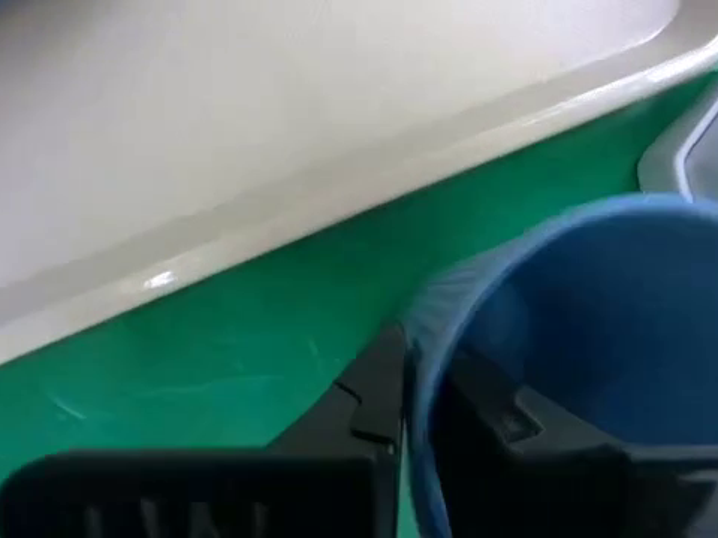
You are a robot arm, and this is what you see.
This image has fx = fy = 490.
The camera depth at the point at [377, 399] is 7.0 cm.
The nearer to the camera, of the point at [711, 313] and the point at [253, 187], is the point at [711, 313].
Measured from the camera, the point at [494, 386] is 7.3 cm away.
The distance from the camera to the point at [392, 54] is 18.0 cm.
From where the picture was taken, the point at [84, 296] is about 14.1 cm away.
Relative to the camera, the point at [362, 189] sits at a depth of 17.1 cm.
